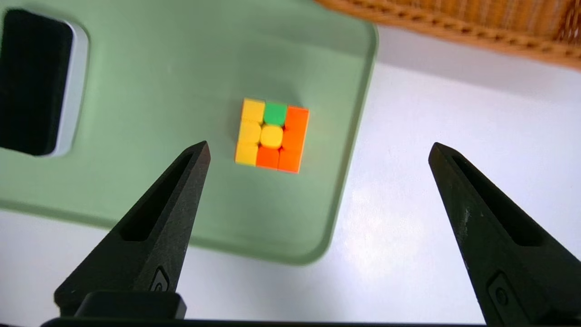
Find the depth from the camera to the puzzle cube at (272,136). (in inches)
10.0
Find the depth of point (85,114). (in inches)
11.8
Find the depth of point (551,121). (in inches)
12.5
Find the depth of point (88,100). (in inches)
11.8
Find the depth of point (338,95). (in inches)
12.0
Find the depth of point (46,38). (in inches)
10.3
